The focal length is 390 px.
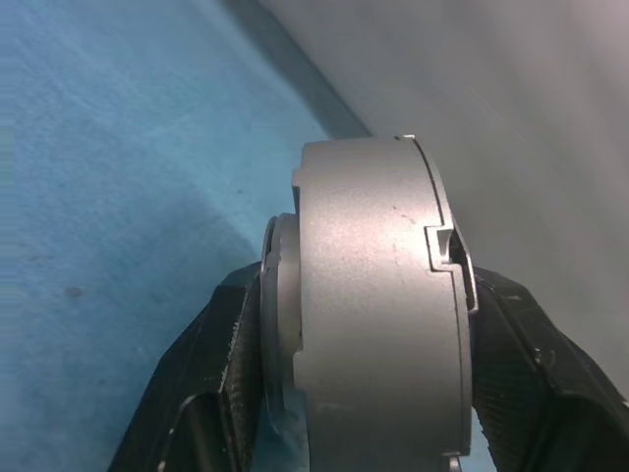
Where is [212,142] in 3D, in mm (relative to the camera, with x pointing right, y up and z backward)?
(-53, 51, -202)

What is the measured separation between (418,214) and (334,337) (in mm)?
29

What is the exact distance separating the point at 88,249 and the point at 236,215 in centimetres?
7.7

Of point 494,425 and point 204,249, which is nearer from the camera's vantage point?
point 494,425

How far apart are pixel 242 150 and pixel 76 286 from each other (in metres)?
0.143

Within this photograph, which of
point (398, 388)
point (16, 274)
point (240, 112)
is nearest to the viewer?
point (398, 388)

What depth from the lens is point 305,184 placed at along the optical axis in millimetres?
83

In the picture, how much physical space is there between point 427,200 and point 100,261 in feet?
0.289

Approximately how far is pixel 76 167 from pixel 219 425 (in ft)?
0.317

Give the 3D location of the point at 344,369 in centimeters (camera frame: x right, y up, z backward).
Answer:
(0.5, -2.2, -6.6)

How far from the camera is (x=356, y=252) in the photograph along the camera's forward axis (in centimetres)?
7.3

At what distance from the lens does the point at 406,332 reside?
0.067 metres

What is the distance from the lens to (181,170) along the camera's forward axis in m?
0.165

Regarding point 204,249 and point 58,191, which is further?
point 204,249

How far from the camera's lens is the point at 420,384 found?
66 millimetres

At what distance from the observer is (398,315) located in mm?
68

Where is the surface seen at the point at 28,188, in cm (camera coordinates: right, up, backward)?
(-7.6, 1.4, -10.2)

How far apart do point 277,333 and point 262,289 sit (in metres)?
0.010

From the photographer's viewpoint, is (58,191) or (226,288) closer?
(226,288)

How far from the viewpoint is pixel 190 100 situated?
211 millimetres

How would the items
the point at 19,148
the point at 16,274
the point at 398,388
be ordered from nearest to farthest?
the point at 398,388 → the point at 16,274 → the point at 19,148

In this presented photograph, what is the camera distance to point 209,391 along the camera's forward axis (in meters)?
0.061

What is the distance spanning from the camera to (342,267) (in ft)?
0.235
